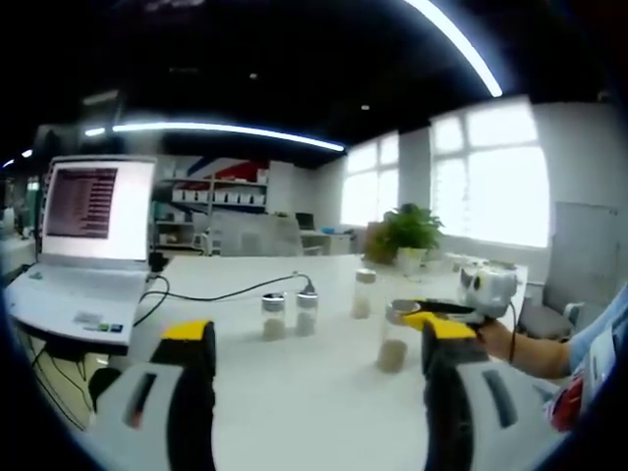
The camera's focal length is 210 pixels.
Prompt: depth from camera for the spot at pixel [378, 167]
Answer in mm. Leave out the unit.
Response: 3575

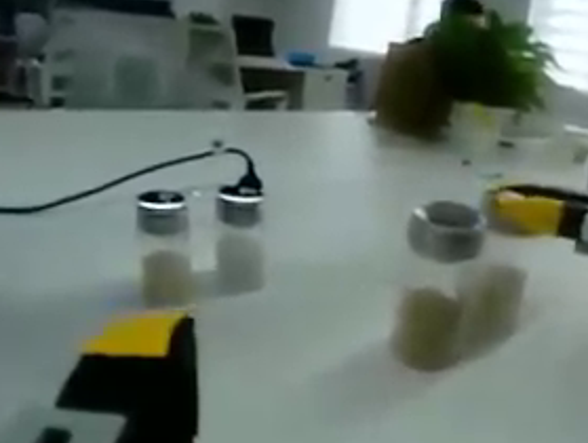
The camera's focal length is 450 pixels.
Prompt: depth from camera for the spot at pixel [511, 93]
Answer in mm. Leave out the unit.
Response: 940

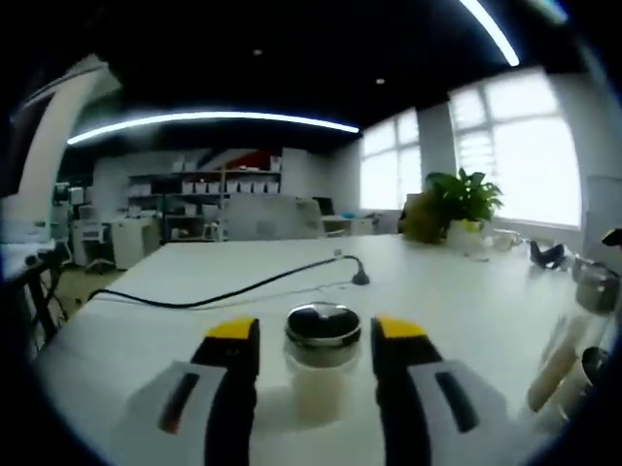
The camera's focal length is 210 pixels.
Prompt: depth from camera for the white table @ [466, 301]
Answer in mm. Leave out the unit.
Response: 275

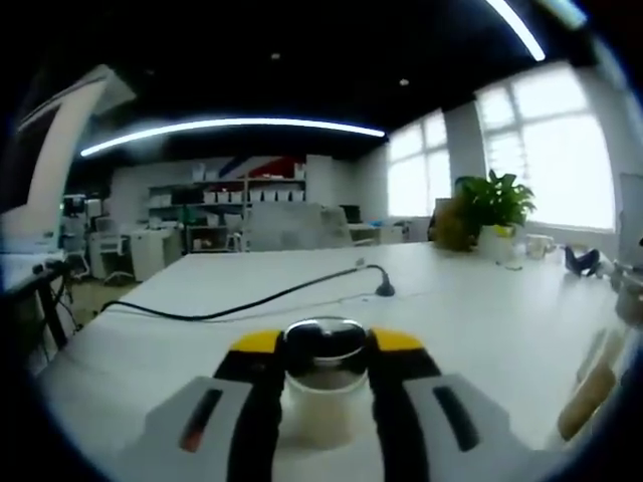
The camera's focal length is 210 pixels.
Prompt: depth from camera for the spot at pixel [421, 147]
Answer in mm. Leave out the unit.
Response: 3124

